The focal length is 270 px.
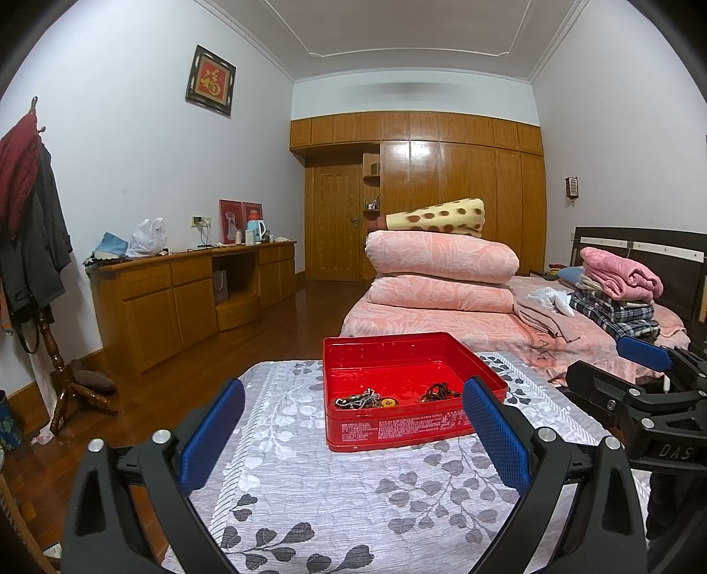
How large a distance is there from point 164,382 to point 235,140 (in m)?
2.434

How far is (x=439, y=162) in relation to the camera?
3.056 metres

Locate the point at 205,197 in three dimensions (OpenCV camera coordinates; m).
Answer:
(-1.355, -0.949, 2.088)

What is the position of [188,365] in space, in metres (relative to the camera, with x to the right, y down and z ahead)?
(-1.018, 0.399, 1.410)

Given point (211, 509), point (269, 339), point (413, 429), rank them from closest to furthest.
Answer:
point (211, 509) < point (413, 429) < point (269, 339)

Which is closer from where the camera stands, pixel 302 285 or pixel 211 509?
pixel 211 509

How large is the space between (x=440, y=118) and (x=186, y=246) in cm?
339.3

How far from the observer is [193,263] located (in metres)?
1.538

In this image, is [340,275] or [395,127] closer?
[395,127]

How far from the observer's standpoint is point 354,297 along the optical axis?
3118 millimetres

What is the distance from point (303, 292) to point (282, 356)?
1.732 m

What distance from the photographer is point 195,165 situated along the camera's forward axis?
1.868 meters

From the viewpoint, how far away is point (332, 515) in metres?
0.206

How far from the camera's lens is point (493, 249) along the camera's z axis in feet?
3.296

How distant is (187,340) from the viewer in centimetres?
150.8

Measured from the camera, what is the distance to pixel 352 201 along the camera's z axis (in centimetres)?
386.0

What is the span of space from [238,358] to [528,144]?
13.663 feet
